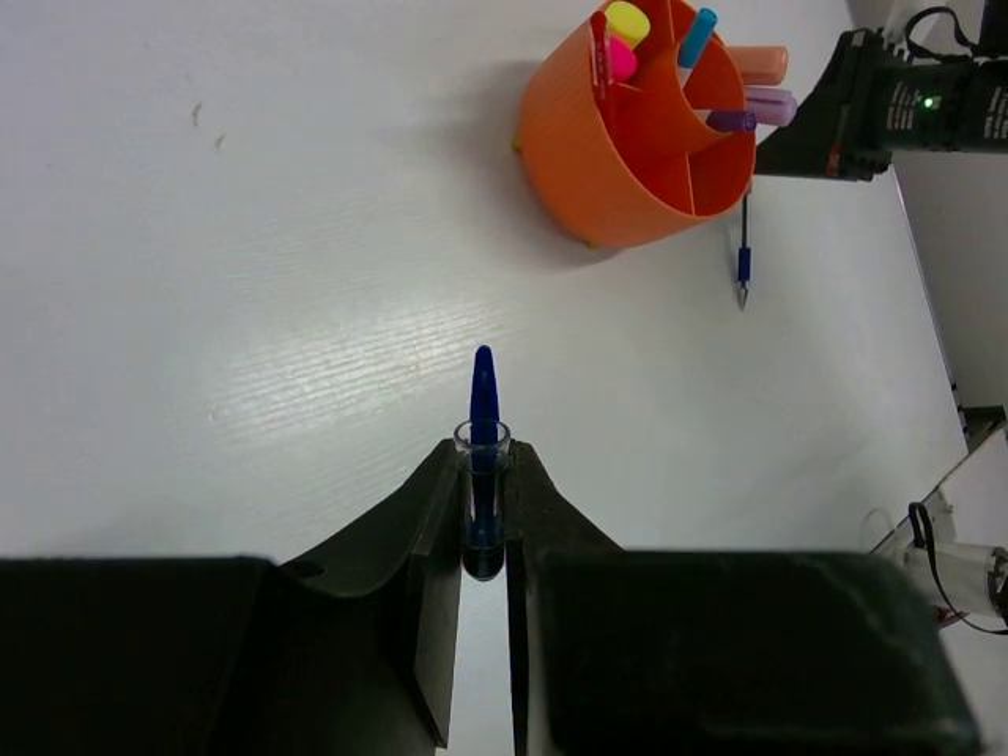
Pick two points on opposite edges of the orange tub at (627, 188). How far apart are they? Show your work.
True size: about 14.3 cm
Edges: (526, 170), (740, 83)
Apparent size = sqrt((740 - 526)^2 + (170 - 83)^2) = 231 px
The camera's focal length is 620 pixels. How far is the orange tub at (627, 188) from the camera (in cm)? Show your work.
Depth = focal length * true size / apparent size = 620 * 14.3 / 231 = 38.4 cm
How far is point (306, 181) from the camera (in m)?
0.346
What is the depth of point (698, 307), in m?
0.513
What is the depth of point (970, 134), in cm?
39.6
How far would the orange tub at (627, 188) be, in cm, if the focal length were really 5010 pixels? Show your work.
Depth = focal length * true size / apparent size = 5010 * 14.3 / 231 = 310.1 cm
